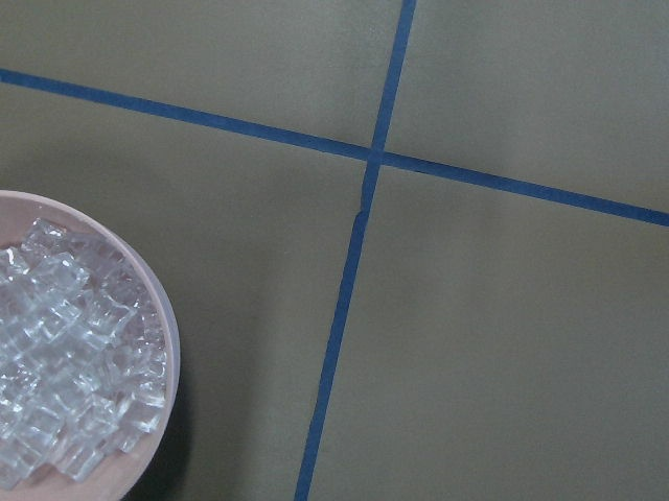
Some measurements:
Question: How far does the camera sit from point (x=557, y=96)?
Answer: 36.9 cm.

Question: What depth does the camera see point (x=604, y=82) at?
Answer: 37.0 cm.

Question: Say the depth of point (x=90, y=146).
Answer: 36.5 cm.

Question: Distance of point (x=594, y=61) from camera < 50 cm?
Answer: Yes.

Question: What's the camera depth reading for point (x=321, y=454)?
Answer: 36.6 cm.

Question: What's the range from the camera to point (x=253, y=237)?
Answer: 36.6 cm.

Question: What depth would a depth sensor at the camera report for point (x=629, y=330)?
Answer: 36.9 cm.

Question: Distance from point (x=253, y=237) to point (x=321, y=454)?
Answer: 17.2 cm.

